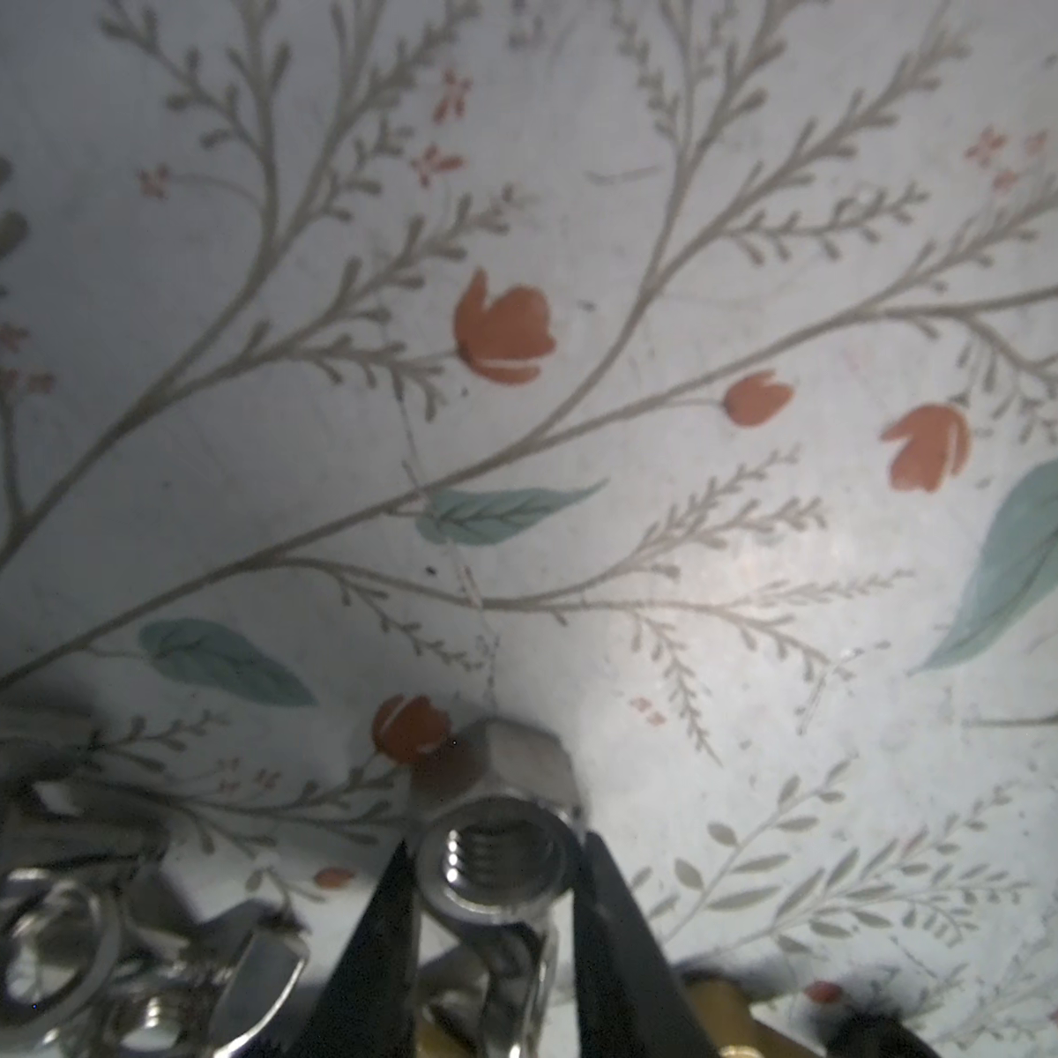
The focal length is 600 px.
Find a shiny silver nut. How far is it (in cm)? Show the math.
Position in the image: (493, 791)
Edge pixels: (496, 718), (496, 924)
Size in pixels = 924 - 718 = 206 px
Actual size: about 2.9 cm
Depth = focal length * actual size / size in pixels = 600 * 2.9 / 206 = 8.4 cm
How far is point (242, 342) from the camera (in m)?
0.07
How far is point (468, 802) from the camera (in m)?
0.08
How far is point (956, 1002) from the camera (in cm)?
12.2
